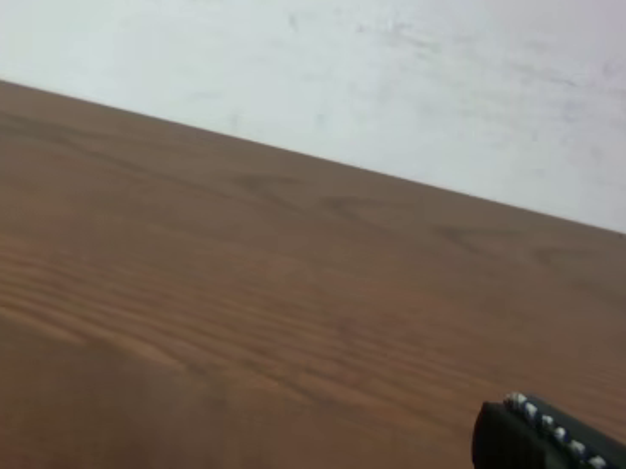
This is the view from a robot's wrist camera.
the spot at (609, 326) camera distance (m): 0.488
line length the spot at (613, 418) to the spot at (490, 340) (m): 0.085
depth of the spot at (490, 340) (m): 0.424
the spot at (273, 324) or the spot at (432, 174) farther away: spot at (432, 174)
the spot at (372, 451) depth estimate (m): 0.306
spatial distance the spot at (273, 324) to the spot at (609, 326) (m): 0.290
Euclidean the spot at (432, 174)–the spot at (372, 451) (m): 0.384
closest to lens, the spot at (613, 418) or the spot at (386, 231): spot at (613, 418)
